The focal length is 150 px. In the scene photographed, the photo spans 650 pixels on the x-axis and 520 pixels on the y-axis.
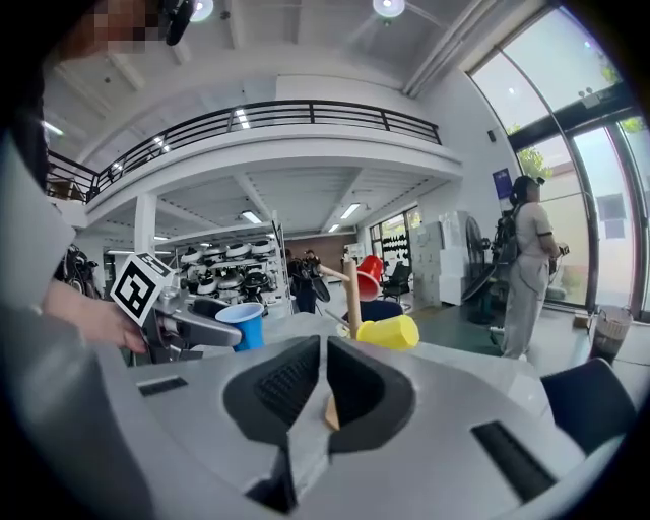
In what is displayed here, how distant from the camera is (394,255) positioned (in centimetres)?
523.5

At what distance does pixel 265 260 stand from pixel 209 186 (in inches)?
79.70

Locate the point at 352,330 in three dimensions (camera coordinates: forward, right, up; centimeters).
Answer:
(25.1, 4.3, -12.2)

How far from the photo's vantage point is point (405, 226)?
452.6 centimetres

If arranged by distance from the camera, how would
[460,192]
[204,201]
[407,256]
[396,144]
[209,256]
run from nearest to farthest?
[209,256]
[396,144]
[460,192]
[204,201]
[407,256]

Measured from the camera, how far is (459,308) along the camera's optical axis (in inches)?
82.95

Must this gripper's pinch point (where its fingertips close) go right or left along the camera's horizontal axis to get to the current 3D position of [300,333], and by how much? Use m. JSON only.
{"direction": "left", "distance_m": 0.131}

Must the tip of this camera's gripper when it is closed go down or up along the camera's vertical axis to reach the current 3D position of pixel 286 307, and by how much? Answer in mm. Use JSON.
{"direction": "down", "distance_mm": 536}

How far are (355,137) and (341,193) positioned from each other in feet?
5.551

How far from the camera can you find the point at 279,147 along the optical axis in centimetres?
162.1

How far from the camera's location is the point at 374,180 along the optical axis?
3011 mm

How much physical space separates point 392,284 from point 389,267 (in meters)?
1.923

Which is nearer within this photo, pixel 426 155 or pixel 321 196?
pixel 426 155

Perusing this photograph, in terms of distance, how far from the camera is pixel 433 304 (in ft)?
9.241

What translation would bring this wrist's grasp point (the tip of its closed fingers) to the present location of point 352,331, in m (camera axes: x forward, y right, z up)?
(0.145, 0.050, -0.071)

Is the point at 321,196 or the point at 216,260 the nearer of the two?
the point at 216,260

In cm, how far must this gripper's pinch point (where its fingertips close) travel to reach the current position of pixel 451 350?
56.3

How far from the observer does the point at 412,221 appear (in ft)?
13.732

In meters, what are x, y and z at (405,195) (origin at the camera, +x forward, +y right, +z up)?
(3.838, 2.177, 1.842)

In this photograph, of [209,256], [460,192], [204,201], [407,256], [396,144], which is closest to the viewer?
[209,256]

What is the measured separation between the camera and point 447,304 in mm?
2519

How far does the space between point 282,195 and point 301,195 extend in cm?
43.2

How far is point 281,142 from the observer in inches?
63.87

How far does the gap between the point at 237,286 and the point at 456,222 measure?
11.864 feet

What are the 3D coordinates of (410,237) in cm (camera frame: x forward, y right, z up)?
(339.9, 198.9, 57.3)

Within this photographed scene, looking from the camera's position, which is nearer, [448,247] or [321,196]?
[448,247]

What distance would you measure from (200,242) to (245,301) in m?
1.392
